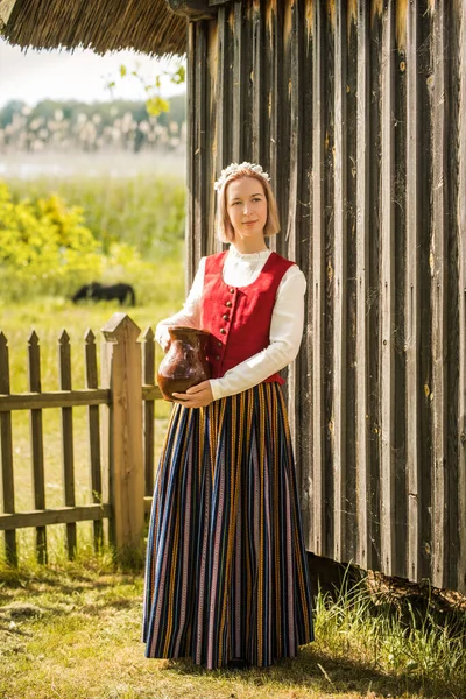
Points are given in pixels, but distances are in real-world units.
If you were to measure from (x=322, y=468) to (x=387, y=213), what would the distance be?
127 cm

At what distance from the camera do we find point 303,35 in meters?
4.55

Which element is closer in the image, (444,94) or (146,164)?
(444,94)

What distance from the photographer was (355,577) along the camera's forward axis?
5.03m

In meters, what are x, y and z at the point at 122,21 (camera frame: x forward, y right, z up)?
(5.42, -0.62, 1.86)

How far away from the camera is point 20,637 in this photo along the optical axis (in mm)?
4473

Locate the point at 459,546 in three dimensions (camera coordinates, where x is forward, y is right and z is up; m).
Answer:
(3.82, 0.90, -0.79)

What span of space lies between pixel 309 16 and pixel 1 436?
283 centimetres

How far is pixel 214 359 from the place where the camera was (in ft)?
12.9

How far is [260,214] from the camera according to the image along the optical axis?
3949 millimetres

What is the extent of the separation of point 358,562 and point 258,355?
120 centimetres

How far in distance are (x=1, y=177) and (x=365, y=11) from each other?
2010 centimetres

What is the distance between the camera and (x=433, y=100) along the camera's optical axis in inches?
150

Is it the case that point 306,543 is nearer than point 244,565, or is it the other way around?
point 244,565

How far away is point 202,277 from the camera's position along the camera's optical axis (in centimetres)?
413

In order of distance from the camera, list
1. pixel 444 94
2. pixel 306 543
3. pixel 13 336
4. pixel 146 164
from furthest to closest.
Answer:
pixel 146 164
pixel 13 336
pixel 306 543
pixel 444 94

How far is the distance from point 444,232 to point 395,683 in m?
1.82

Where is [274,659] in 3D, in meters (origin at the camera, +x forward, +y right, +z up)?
(4.07, 0.18, -1.32)

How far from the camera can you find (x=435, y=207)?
12.5ft

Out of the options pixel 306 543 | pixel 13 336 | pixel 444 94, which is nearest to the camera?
pixel 444 94

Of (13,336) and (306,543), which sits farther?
(13,336)

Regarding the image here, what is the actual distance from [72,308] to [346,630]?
11.5 metres

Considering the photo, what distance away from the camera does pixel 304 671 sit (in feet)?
13.1
